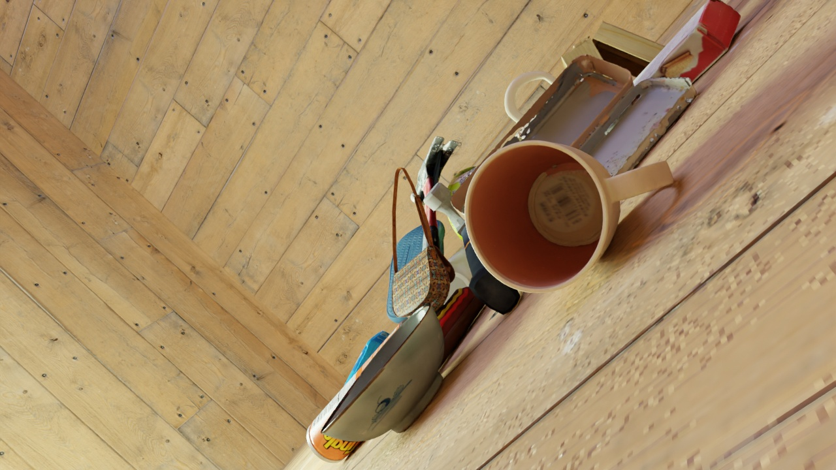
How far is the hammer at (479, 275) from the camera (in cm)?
65.8
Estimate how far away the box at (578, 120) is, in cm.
57.9
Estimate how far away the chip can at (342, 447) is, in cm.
72.7
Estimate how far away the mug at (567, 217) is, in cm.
36.9
